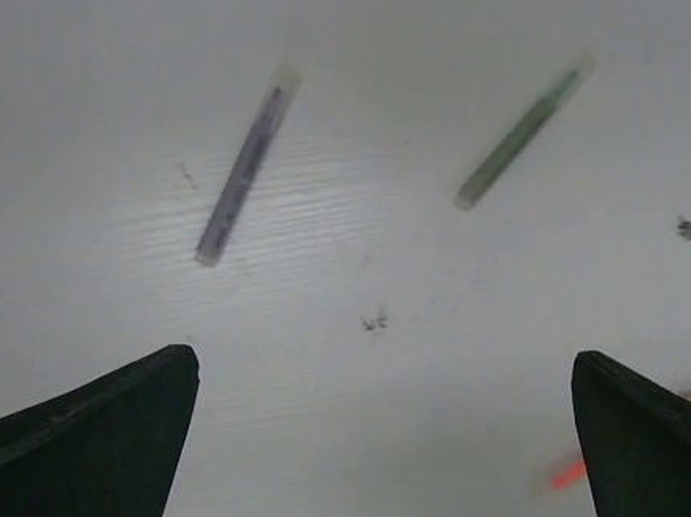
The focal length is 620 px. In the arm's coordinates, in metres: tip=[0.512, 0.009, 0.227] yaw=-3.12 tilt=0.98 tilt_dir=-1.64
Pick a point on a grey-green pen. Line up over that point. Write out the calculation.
Grey-green pen: at (496, 162)
Where the gripper would land: (350, 353)
Error right in the picture ~ 0.083 m
Error up in the picture ~ 0.111 m
Picture right, in the arm's axes = (cos(yaw), sin(yaw)) = (cos(-3.12), sin(-3.12)) = (-1.000, -0.022)
Picture up, in the arm's axes = (-sin(yaw), cos(yaw)) = (0.022, -1.000)
Move = error right * picture right + error up * picture up = 0.083 * (-1.000, -0.022) + 0.111 * (0.022, -1.000) = (-0.081, -0.113) m
New position = tip + move = (0.512, 0.009) + (-0.081, -0.113) = (0.431, -0.104) m
Length of the move = sqrt((-0.081)**2 + (-0.113)**2) = 0.139 m
Lined up before the move (within 0.02 m)? 0.139 >= 0.02, so no
